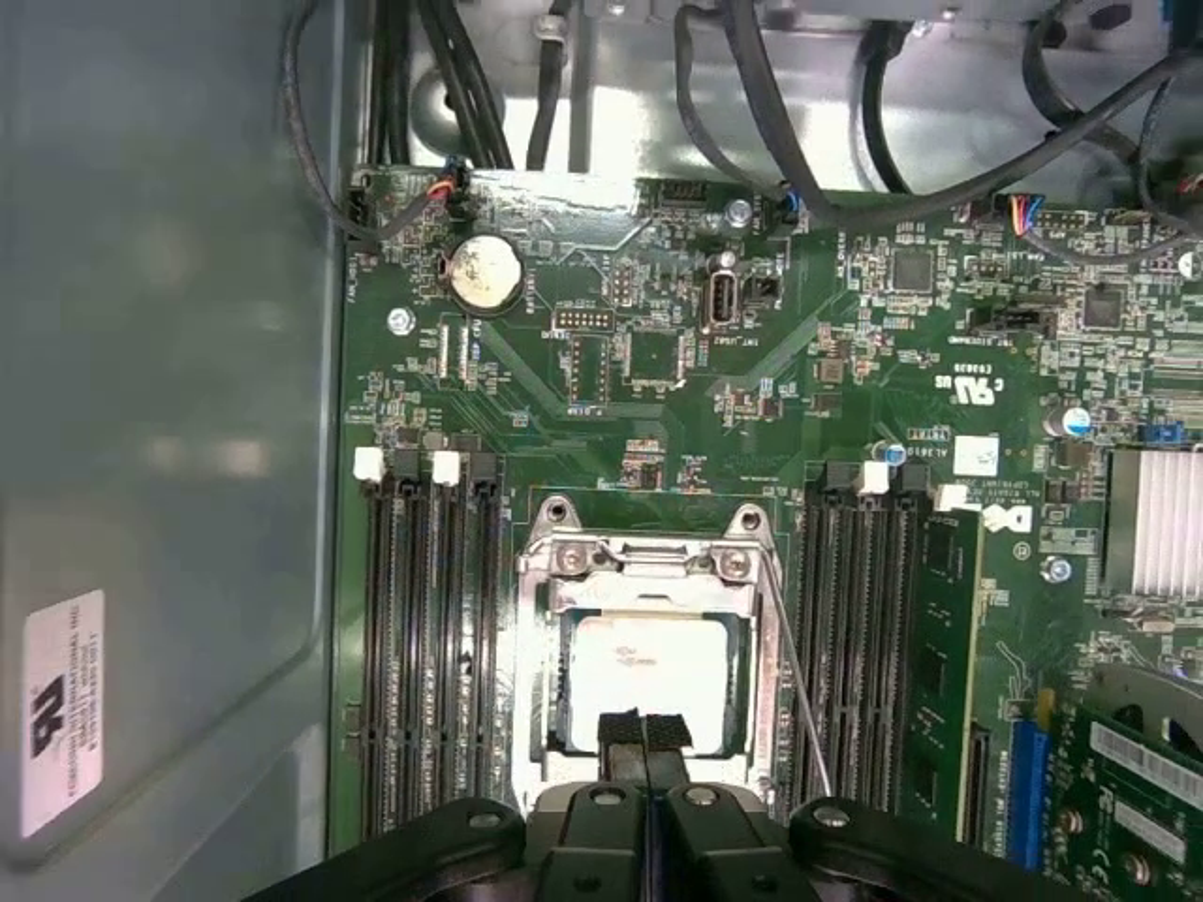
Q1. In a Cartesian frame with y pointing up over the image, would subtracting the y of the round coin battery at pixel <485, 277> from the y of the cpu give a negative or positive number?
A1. negative

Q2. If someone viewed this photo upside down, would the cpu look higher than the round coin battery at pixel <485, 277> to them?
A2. yes

